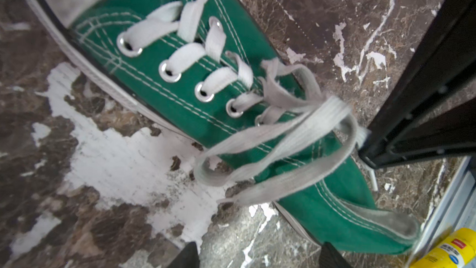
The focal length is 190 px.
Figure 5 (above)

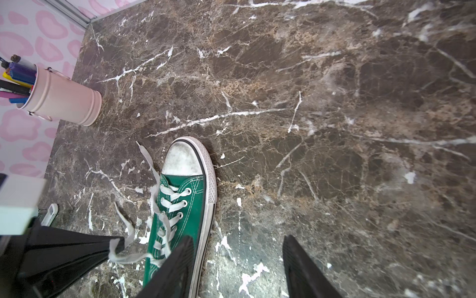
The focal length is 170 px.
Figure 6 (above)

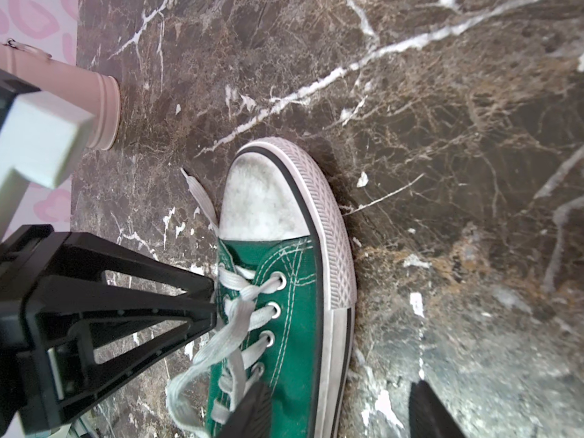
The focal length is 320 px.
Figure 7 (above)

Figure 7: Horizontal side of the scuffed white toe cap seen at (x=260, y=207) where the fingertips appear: right
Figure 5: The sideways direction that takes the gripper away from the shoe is right.
